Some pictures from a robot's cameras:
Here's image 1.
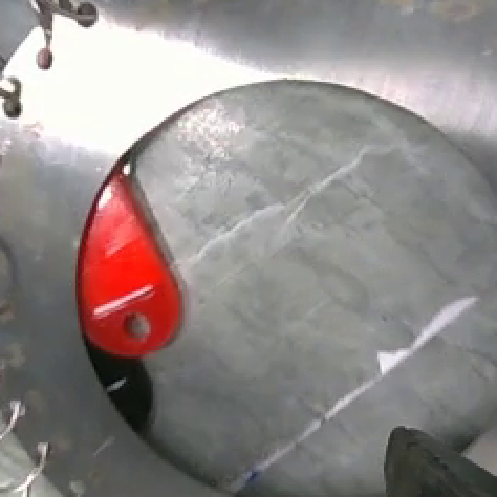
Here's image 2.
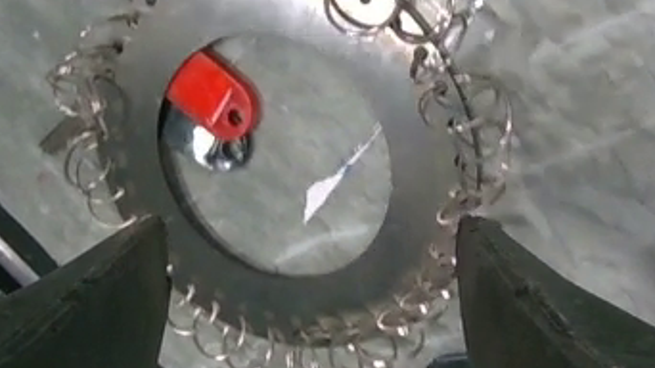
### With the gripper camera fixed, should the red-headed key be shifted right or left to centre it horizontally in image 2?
right

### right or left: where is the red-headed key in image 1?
left

